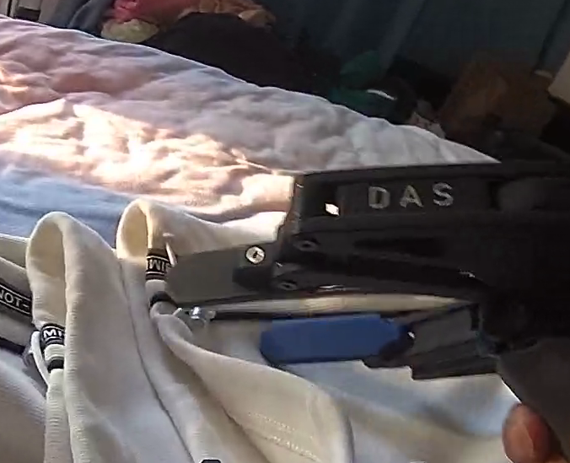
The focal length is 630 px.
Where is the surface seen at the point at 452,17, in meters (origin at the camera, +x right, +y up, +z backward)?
(0.506, 0.679, -1.828)

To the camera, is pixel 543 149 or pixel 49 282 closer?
pixel 49 282

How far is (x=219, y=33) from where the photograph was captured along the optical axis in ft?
3.888

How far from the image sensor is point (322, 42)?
1.752m

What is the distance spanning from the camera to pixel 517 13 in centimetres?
187.9

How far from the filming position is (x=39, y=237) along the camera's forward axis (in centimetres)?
24.7

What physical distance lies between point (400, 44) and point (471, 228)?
5.801ft

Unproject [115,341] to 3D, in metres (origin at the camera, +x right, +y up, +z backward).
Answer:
(-0.058, -0.036, -0.206)

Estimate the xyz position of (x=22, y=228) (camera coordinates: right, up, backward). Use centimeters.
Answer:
(-13.8, 0.5, -31.1)

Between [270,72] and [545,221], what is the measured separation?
1.099 m

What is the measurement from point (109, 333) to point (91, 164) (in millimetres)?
235

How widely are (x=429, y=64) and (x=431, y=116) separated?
0.240m

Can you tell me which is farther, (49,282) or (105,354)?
(49,282)

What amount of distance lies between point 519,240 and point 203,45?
3.616 ft

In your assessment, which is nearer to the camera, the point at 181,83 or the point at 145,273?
the point at 145,273

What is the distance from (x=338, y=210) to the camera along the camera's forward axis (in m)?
0.159

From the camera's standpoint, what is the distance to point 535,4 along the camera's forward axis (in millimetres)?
1872

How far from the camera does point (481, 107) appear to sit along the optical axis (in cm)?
173.4

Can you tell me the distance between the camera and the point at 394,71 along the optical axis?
6.078ft

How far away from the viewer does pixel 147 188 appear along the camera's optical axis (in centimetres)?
41.4

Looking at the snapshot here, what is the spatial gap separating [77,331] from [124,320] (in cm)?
2.4

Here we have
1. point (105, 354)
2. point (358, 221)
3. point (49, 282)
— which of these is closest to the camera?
point (358, 221)

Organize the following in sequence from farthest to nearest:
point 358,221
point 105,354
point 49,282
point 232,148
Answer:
point 232,148, point 49,282, point 105,354, point 358,221
